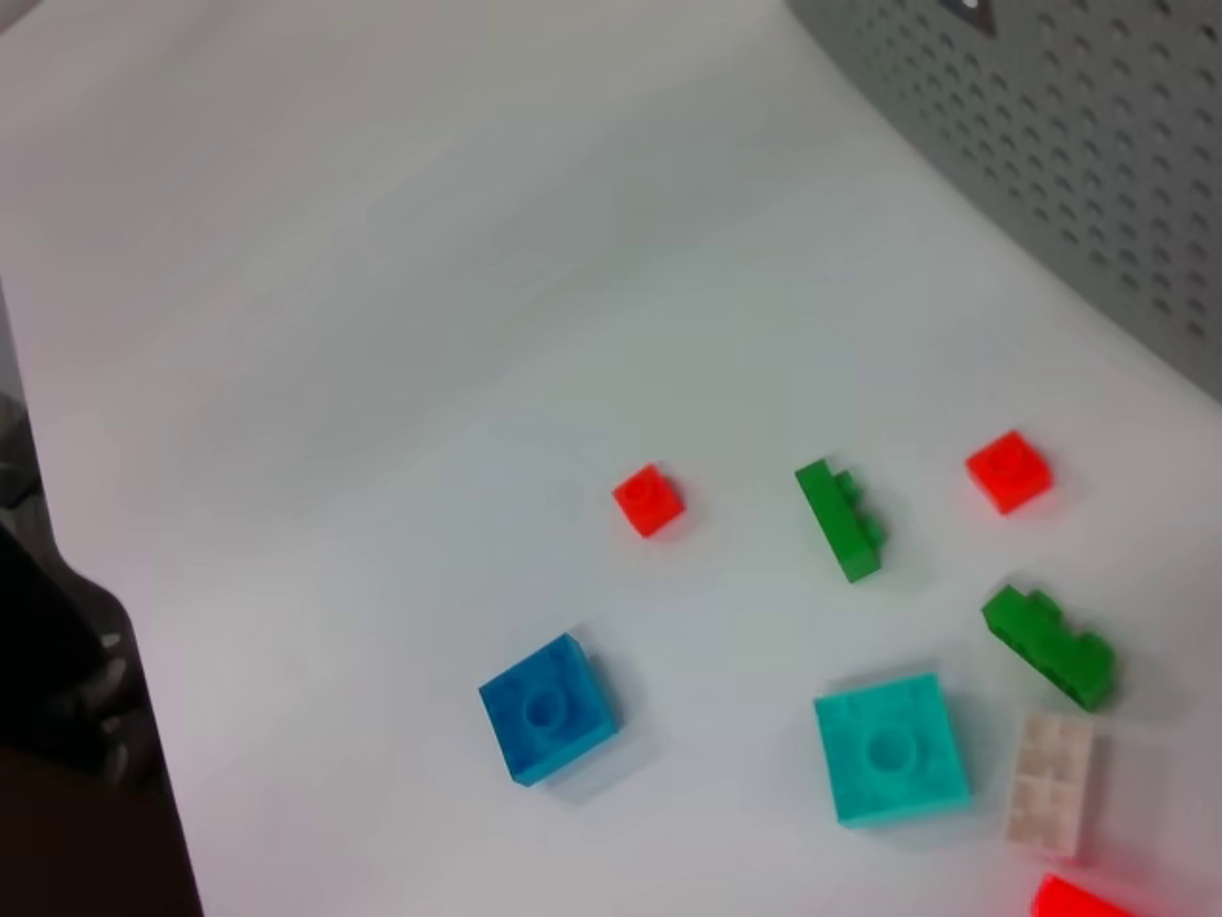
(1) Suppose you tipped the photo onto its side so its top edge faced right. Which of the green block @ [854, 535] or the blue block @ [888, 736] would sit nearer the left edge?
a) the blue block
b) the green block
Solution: a
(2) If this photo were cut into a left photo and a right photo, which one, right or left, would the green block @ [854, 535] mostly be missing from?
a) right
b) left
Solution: b
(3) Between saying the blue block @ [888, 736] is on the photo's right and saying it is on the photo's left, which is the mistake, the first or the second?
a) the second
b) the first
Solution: a
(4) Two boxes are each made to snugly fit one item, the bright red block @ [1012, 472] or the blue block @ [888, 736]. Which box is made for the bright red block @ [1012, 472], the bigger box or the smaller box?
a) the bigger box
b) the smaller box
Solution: b
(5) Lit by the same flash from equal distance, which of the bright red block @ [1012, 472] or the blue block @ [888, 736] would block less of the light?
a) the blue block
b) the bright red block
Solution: b
